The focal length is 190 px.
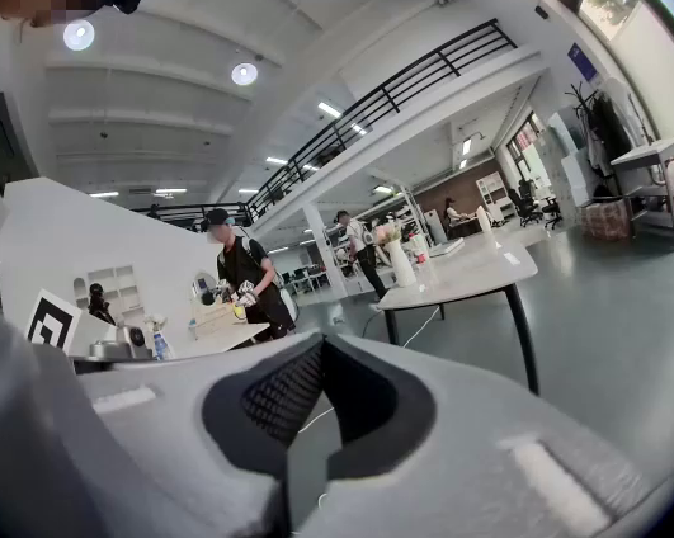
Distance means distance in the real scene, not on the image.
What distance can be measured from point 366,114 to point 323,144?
139.3 centimetres

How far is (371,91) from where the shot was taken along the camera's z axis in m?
2.798

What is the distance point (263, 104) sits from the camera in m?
4.152

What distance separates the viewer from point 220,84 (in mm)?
3143

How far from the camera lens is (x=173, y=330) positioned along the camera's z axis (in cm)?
236.8

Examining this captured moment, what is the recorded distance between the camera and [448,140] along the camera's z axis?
382.4 centimetres

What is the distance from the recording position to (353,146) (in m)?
3.214

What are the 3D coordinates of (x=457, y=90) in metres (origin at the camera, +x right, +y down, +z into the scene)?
(2.003, -2.712, 1.994)

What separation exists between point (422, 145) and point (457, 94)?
5.515 ft

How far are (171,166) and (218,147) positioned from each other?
1.921m

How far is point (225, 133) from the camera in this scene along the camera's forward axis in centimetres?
480.4

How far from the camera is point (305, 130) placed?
599.5 centimetres

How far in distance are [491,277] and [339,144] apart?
4.154 m

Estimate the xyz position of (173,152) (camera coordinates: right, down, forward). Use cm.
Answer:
(-551.7, -375.8, 439.3)

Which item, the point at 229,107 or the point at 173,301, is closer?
the point at 173,301

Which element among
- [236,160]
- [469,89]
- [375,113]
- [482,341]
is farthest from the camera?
[236,160]

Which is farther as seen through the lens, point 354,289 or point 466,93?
point 354,289

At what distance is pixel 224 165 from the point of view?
5933 mm

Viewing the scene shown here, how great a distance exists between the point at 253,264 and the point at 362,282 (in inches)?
127.51

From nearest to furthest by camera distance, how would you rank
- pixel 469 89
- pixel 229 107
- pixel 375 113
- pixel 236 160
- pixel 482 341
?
1. pixel 482 341
2. pixel 469 89
3. pixel 375 113
4. pixel 229 107
5. pixel 236 160

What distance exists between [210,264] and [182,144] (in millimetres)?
4840

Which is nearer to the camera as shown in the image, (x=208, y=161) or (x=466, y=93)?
(x=466, y=93)

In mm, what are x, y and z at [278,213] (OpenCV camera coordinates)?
(-1575, -1476, 4865)
